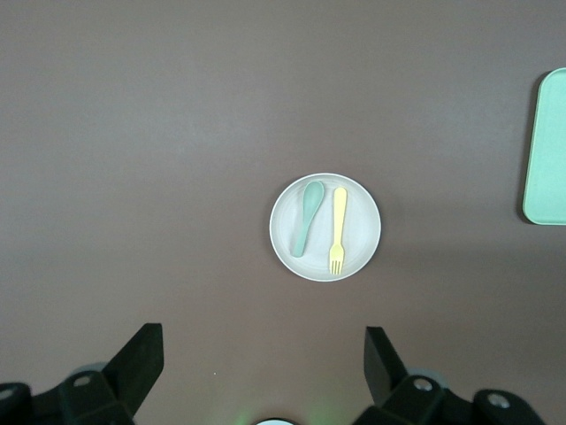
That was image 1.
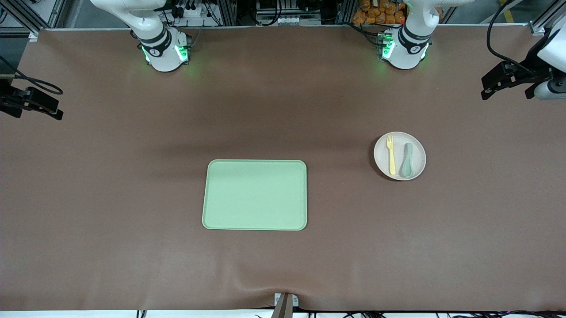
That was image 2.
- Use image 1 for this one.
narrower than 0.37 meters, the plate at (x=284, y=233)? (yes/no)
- yes
